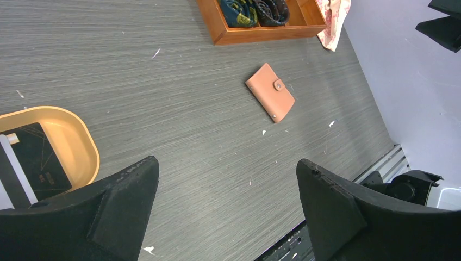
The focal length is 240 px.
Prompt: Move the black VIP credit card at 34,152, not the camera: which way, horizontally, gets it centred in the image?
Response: right

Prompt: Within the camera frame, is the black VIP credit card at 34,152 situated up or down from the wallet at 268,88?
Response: down

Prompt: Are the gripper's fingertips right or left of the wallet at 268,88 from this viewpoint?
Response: left

